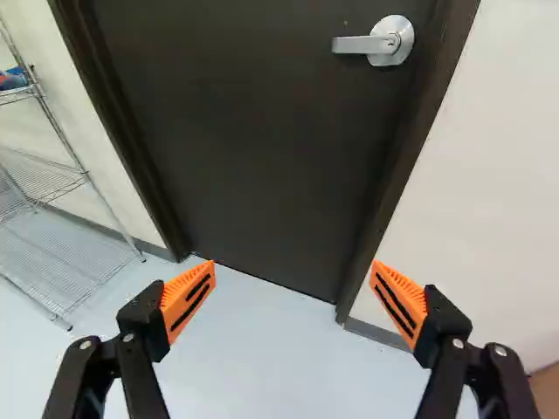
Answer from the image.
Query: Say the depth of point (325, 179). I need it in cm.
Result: About 60 centimeters
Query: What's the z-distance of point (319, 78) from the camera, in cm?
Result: About 46 centimeters
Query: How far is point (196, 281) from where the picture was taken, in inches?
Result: About 6 inches
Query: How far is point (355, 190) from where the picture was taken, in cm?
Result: About 59 centimeters
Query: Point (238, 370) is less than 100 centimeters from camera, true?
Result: Yes
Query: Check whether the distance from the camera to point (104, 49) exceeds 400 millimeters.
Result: Yes
